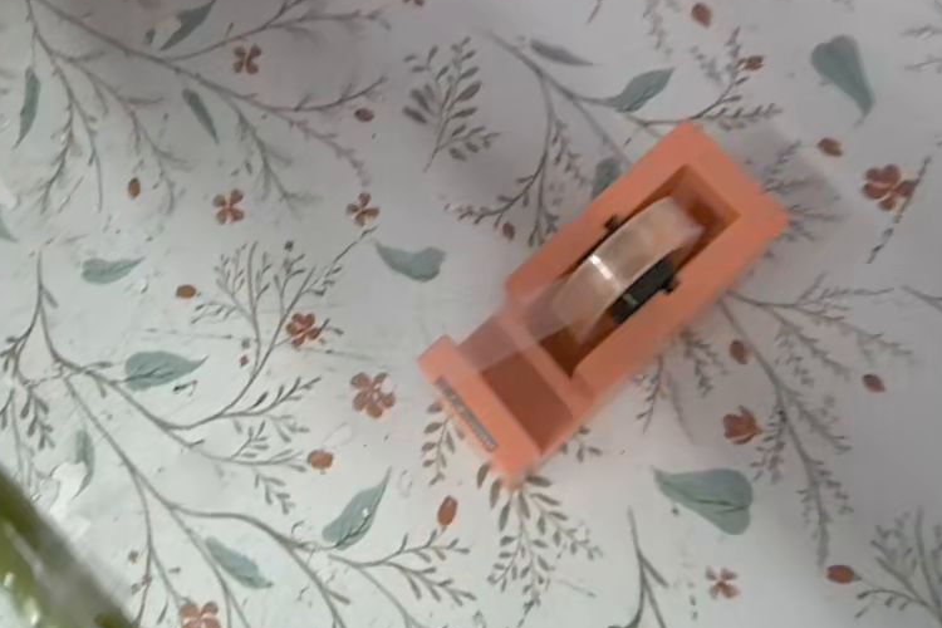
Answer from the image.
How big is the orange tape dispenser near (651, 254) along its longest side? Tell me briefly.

The estimated length of the orange tape dispenser near (651, 254) is 11.3 cm.

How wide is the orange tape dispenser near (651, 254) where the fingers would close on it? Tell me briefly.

Side to side, the width of the orange tape dispenser near (651, 254) is about 4.5 cm.

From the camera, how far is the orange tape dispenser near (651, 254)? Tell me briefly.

The orange tape dispenser near (651, 254) is at a depth of 24.1 cm.

